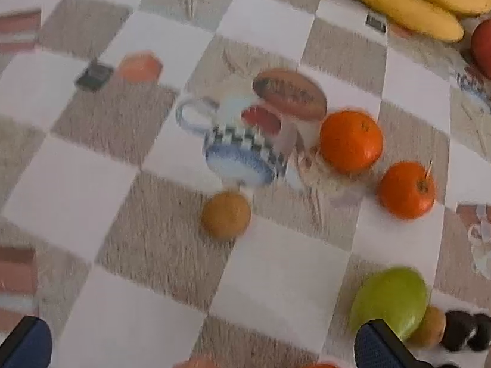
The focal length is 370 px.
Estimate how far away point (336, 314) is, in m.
0.191
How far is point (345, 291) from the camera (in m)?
0.196
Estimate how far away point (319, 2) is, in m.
0.271
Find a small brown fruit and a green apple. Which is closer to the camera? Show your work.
Small brown fruit: pixel (224, 218), depth ~ 18.3 cm
Green apple: pixel (394, 296), depth ~ 16.3 cm
Compare the depths: 16.3 < 18.3
Answer: green apple
